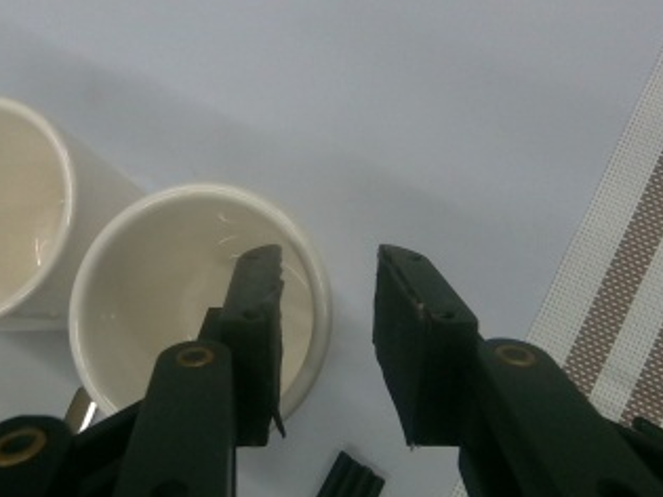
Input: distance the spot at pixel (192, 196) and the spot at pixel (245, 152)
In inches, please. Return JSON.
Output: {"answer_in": 3.1}
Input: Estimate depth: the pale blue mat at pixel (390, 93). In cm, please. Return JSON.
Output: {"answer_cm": 18.5}
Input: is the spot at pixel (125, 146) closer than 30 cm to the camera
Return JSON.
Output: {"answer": true}
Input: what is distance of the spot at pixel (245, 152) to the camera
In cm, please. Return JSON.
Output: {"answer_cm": 18.3}
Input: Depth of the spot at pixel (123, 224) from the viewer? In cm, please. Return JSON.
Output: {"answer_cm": 10.8}
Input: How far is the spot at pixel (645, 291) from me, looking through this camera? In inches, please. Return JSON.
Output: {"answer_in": 6.6}
